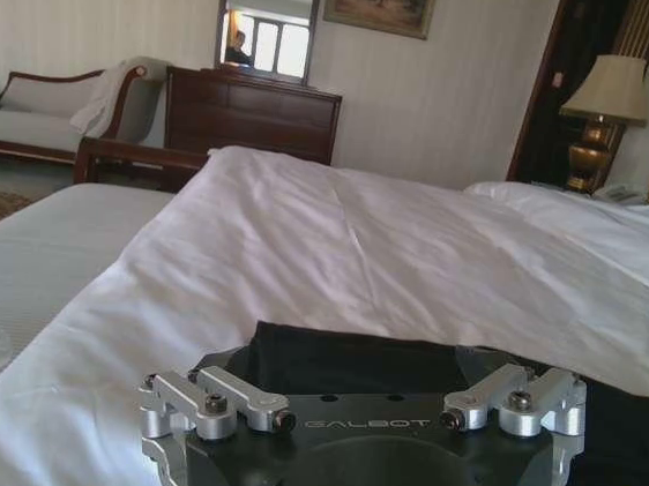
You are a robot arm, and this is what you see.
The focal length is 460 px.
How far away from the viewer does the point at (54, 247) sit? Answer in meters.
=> approx. 1.041 meters
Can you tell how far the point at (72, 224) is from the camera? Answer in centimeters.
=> approx. 118.8 centimeters
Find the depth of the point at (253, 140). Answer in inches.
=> approx. 124.8 inches
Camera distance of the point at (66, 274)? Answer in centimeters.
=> approx. 93.1 centimeters
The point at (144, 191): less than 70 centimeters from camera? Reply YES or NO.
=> NO
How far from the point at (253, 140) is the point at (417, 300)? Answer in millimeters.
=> approx. 2686 millimeters
